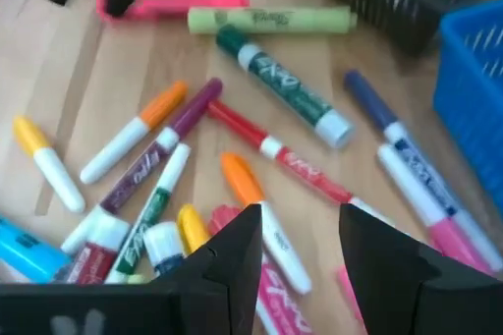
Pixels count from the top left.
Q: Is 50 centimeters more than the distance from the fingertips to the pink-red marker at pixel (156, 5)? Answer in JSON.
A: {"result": true}
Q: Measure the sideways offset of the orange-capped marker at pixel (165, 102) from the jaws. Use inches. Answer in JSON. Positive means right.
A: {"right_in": -3.2}
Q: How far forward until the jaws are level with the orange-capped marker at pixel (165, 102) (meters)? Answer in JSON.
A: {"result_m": 0.114}
